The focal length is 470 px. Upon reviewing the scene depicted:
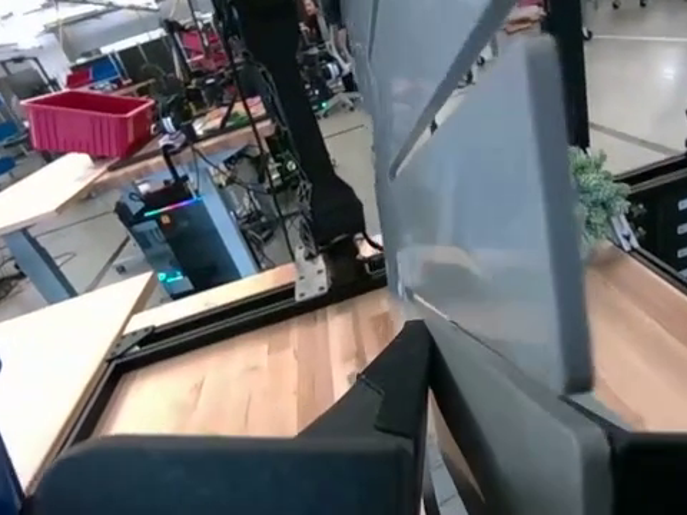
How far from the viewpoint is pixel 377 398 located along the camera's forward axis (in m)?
0.067

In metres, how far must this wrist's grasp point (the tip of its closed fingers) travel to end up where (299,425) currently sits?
0.426

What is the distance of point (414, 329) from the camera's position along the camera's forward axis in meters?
0.096

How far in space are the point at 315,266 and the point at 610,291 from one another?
42.6 centimetres

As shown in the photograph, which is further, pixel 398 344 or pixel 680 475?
pixel 398 344

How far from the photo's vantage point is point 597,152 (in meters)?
0.547

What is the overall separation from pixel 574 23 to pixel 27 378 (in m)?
0.939

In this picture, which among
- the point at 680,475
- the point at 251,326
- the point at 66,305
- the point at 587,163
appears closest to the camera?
the point at 680,475

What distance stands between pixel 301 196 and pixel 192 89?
6.214 feet

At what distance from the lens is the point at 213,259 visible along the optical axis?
254.9 cm

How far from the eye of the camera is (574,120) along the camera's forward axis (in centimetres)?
56.3

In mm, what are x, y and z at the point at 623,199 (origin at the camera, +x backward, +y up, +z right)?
(-508, 68, 327)

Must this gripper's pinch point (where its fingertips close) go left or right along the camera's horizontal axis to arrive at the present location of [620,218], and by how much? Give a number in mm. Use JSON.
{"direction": "right", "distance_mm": 335}

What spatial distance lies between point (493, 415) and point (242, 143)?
208.5 cm

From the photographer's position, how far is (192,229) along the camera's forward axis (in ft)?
8.123

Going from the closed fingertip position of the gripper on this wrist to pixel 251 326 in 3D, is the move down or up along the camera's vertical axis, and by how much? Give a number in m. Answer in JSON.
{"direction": "down", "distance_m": 0.082}

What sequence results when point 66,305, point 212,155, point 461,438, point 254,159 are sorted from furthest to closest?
1. point 254,159
2. point 212,155
3. point 66,305
4. point 461,438

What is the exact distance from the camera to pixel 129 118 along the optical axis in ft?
7.463

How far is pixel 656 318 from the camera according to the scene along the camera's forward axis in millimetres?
456

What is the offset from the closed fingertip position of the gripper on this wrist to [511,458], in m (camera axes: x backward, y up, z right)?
(0.052, -0.005, -0.001)

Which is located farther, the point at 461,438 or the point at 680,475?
the point at 461,438

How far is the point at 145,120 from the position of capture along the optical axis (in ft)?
7.906

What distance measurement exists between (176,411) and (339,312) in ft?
0.787

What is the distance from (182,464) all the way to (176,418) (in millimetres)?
598

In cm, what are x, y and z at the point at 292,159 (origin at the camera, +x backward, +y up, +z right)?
(-60.6, 12.6, -6.3)

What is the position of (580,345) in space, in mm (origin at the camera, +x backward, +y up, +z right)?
(-48, -10, 26)
